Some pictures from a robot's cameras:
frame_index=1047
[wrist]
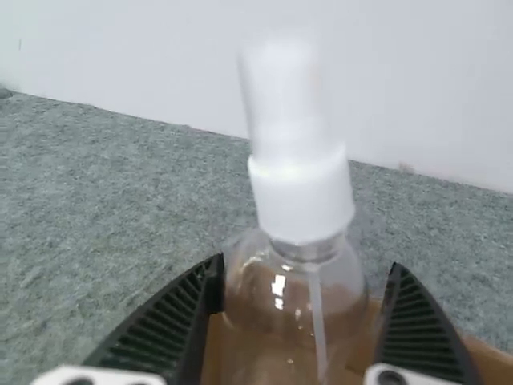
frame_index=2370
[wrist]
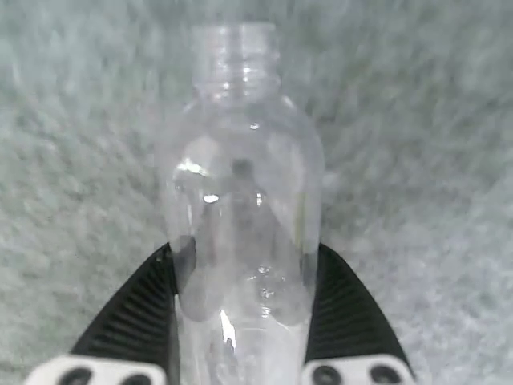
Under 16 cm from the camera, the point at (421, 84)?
yes
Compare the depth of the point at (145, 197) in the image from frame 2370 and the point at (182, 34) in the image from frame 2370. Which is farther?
the point at (145, 197) in the image from frame 2370
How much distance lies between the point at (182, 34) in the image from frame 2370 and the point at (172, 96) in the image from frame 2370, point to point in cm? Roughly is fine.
2 cm
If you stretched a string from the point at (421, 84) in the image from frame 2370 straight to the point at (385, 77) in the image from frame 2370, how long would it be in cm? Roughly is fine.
1 cm
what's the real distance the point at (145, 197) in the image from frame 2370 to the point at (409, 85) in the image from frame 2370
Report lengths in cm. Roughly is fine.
9 cm
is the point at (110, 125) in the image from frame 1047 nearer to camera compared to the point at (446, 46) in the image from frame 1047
no
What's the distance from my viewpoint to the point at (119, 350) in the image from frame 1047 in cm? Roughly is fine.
9 cm
